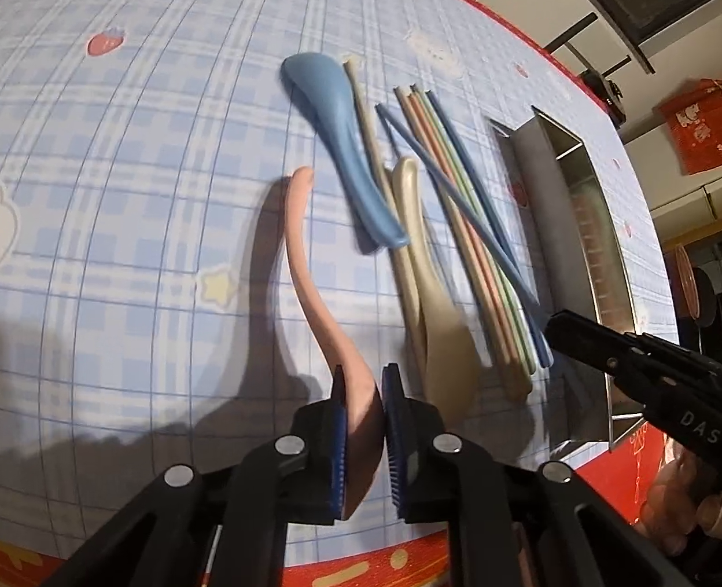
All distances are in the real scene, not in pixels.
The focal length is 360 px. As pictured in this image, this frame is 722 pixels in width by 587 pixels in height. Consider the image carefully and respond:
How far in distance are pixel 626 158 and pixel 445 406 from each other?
71.5cm

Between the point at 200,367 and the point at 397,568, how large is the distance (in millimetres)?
139

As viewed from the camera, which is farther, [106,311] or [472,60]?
[472,60]

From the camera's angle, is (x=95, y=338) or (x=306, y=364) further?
(x=306, y=364)

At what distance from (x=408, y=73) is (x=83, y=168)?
0.783 feet

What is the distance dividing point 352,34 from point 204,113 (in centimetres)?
15.3

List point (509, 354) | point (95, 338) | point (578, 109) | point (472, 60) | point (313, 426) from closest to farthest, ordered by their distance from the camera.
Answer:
point (313, 426) → point (95, 338) → point (509, 354) → point (472, 60) → point (578, 109)

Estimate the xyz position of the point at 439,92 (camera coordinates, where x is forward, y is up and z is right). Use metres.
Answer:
(0.258, 0.167, 0.065)

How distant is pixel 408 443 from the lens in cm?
8.0

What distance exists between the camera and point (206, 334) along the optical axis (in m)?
0.135

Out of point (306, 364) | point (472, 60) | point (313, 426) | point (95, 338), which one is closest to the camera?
point (313, 426)

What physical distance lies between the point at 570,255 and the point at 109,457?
30.2 cm

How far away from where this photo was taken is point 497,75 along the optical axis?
32.9 cm

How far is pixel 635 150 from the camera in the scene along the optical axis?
1.408 m

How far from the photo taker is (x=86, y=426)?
0.101 meters

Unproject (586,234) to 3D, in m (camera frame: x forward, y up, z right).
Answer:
(0.298, 0.057, 0.222)

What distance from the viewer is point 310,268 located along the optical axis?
0.164 m

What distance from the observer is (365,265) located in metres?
0.179

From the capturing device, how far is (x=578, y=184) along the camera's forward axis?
30.3 cm

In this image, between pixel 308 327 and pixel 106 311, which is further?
pixel 308 327

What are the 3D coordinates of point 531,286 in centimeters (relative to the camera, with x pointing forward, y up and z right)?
(24.3, 0.5, 12.6)

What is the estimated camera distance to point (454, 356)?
174 mm

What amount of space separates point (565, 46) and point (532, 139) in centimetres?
145.1
